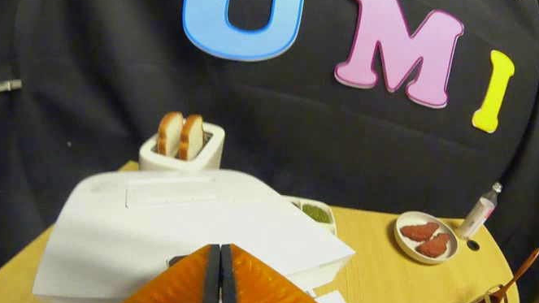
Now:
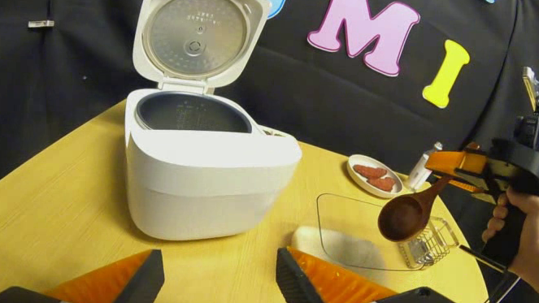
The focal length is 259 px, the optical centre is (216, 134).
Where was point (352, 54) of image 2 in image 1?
[392, 88]
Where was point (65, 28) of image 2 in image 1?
[35, 86]
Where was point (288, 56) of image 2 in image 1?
[313, 100]
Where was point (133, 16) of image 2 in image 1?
[110, 64]
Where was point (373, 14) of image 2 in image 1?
[412, 30]
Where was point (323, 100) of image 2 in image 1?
[361, 150]
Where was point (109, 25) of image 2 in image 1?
[84, 78]
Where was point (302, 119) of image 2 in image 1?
[338, 176]
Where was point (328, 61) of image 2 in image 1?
[363, 100]
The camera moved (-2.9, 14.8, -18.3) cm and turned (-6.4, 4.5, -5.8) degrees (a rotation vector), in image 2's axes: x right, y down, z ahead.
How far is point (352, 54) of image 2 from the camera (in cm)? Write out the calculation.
Match in image 1: (392, 88)
Lens distortion: too large to triangulate
Depth ≈ 74.7 cm
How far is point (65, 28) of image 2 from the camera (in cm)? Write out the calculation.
Match in image 1: (35, 86)
Lens distortion: too large to triangulate
Depth ≈ 75.8 cm
